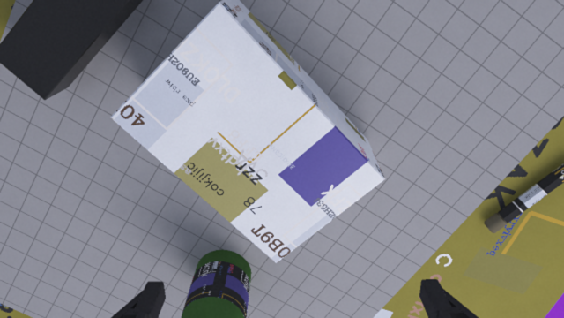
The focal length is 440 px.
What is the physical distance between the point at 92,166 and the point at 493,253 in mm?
310

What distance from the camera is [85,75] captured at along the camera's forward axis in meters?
0.29

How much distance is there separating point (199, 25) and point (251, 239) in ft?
0.41

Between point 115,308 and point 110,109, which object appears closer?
point 110,109

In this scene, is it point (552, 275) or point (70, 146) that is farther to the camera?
point (552, 275)

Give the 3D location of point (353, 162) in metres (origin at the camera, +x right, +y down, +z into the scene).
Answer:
(0.040, 0.002, 0.244)

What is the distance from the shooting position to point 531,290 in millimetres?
357

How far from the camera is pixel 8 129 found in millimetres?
308

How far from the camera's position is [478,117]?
0.981 feet

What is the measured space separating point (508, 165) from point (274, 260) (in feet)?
0.59

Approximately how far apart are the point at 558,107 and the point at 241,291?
251 millimetres

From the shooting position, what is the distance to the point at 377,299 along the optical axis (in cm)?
36.2

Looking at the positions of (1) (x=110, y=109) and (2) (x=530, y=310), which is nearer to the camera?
(1) (x=110, y=109)

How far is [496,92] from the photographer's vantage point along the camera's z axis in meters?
0.29

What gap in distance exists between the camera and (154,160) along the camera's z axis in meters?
0.32

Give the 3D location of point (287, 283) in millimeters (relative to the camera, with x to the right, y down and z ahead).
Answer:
(5, 101, 357)

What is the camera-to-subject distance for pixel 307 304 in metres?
0.36
